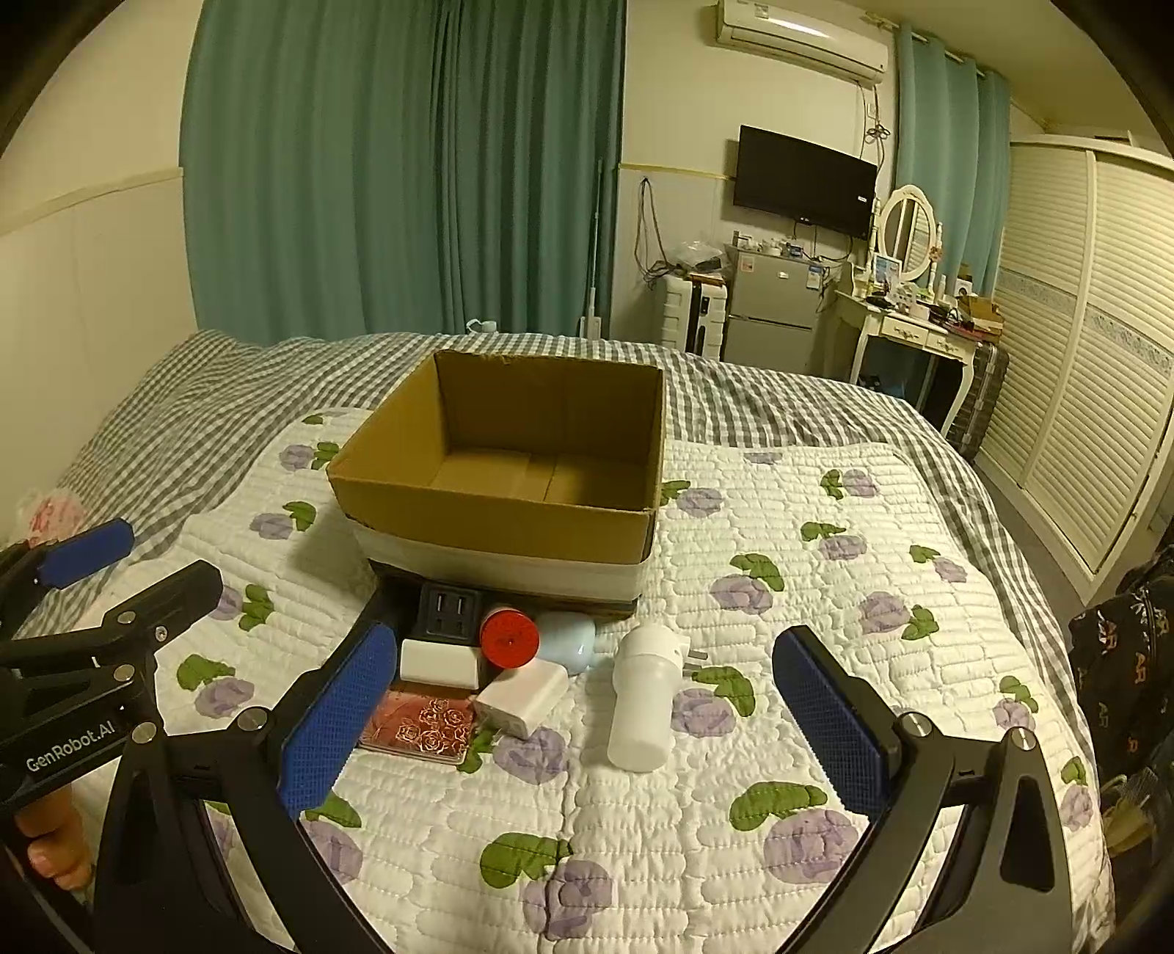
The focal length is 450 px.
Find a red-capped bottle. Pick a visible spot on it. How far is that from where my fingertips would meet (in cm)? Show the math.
Where the fingertips would meet: pixel (591, 618), depth: about 12.9 cm
Red-capped bottle: pixel (508, 639), depth: about 26.4 cm
Forward = object depth - fingertip depth = 26.4 - 12.9 = 13.5 cm
Right of the fingertips: about -4.9 cm
Down from the fingertips: about 5.3 cm
Total distance = sqrt(forward^2 + right^2 + down^2) = sqrt(13.5^2 + (-4.9)^2 + 5.3^2) = 15.3 cm
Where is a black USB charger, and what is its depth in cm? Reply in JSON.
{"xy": [446, 610], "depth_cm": 27.6}
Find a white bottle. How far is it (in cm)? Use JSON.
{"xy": [644, 698], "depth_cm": 23.6}
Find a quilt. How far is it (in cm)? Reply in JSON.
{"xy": [808, 588], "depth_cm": 33.2}
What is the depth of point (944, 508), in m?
0.397
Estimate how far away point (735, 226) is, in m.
1.854
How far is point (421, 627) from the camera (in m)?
0.269
